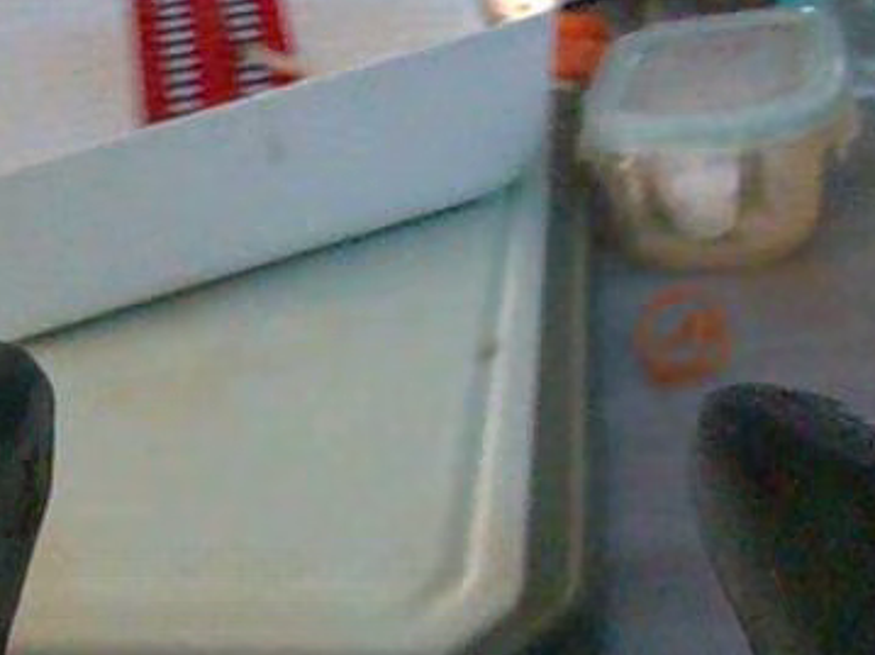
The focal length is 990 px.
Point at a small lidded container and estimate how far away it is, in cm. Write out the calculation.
Position in the image: (720, 125)
Endpoints: (586, 161), (854, 123)
Apparent size = sqrt((854 - 586)**2 + (161 - 123)**2) = 271 px
True size ~ 5.9 cm
Distance from the camera = focal length * true size / apparent size = 990 * 5.9 / 271 = 21.6 cm
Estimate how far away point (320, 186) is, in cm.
22.2
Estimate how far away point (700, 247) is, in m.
0.234
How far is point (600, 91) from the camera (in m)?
0.245
